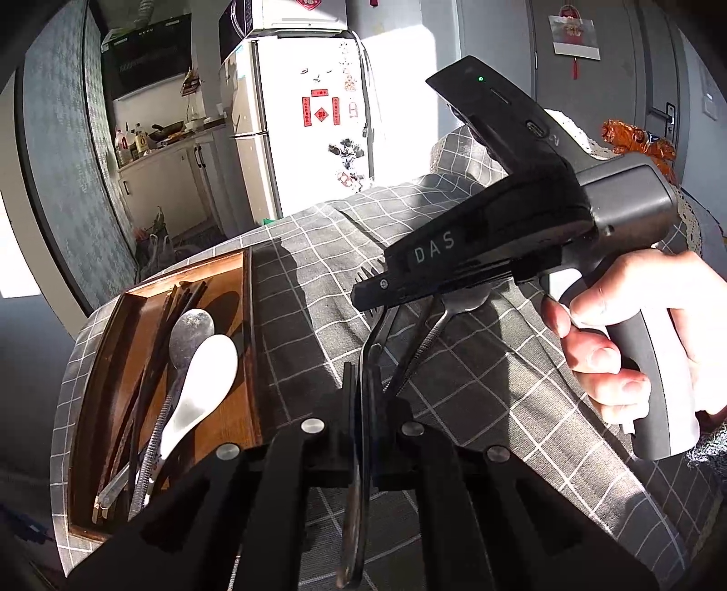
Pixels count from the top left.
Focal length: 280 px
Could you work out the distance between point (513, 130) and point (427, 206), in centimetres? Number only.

32.3

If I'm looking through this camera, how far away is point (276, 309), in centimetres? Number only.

24.1

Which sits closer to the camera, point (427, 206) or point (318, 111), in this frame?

point (427, 206)

